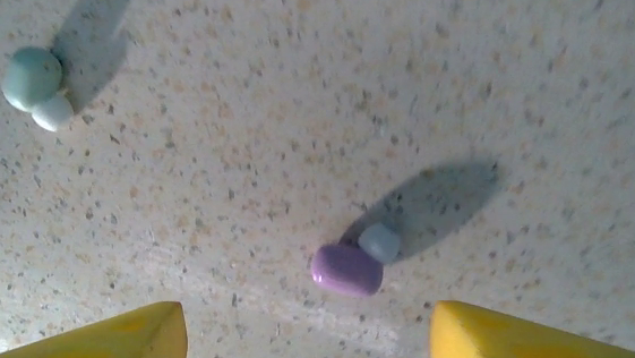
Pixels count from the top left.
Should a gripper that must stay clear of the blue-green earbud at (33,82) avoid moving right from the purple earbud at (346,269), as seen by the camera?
no
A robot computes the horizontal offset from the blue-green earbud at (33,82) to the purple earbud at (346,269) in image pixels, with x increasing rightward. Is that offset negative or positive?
positive
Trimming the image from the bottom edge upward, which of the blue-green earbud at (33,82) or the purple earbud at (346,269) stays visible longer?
the blue-green earbud
